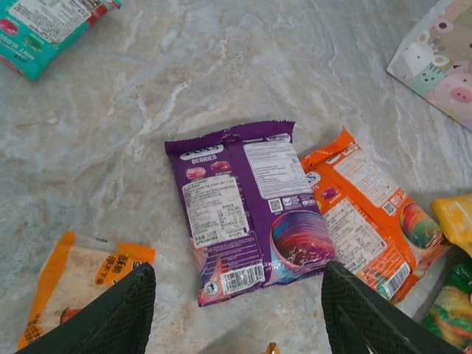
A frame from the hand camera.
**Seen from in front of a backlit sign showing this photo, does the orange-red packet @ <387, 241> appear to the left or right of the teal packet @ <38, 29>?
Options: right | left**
right

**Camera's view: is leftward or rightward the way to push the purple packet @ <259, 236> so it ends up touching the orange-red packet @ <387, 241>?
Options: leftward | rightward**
rightward

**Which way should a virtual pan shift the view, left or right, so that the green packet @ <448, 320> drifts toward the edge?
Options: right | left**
left

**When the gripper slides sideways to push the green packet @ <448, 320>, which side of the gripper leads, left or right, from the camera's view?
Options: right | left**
right

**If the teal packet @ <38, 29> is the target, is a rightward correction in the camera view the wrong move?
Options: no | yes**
yes

